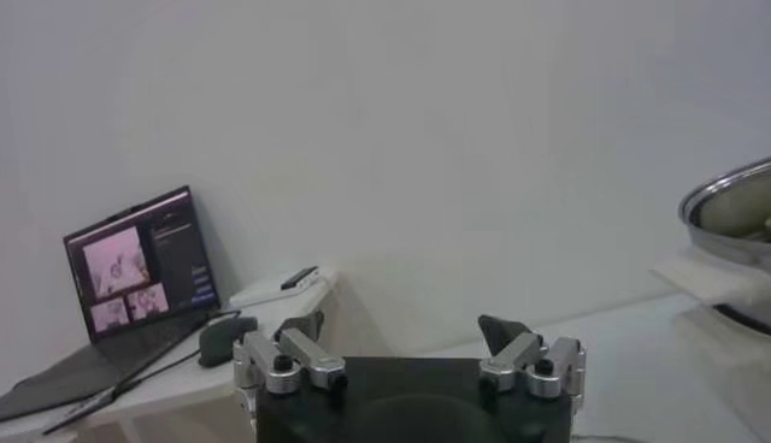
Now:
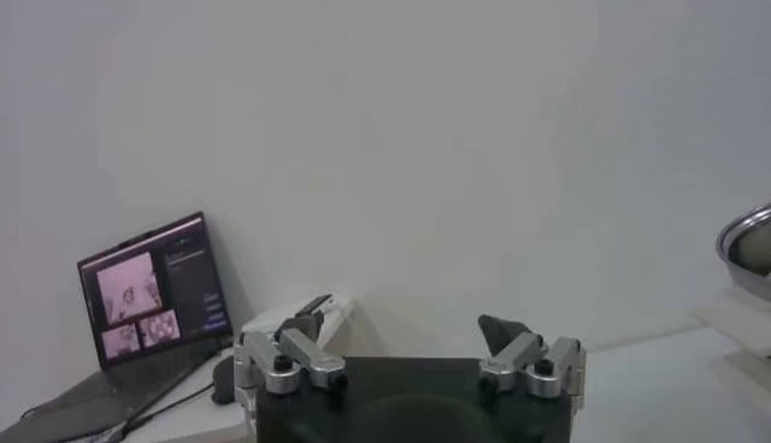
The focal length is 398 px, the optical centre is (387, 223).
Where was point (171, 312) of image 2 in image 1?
[159, 285]
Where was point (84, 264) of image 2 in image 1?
[71, 239]
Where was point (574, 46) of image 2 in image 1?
[555, 18]
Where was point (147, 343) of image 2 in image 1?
[136, 316]
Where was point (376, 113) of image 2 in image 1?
[360, 86]
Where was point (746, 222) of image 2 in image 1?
[708, 188]
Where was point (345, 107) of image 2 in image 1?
[329, 80]
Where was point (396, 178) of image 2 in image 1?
[380, 151]
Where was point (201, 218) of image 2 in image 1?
[187, 192]
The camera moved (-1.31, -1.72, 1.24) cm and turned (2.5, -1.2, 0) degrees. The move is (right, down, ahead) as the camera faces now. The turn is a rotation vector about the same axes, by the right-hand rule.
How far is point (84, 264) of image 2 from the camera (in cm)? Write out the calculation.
In image 1: (71, 239)
Lens distortion: small
With the camera's turn undone = (71, 239) rotated by (-2.5, 1.2, 0) degrees = (84, 256)
Disparity in y = 256 - 264 = -8 px, too small to triangulate
Depth by eye ≈ 86.9 cm
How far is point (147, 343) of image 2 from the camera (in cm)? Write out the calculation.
In image 1: (136, 316)
Lens distortion: small
With the camera's turn undone = (136, 316) rotated by (-2.5, 1.2, 0) degrees = (145, 333)
Disparity in y = 333 - 343 = -10 px
Pixels from centre = 333 - 223 = 110 px
Depth = (focal length × move down - pixels from centre × move ahead) / disparity = (398 × (-1.72) - 110 × 1.24) / (-10) = (-684.56 - 136.4) / (-10) = -820.96 / (-10) = 82.1 cm
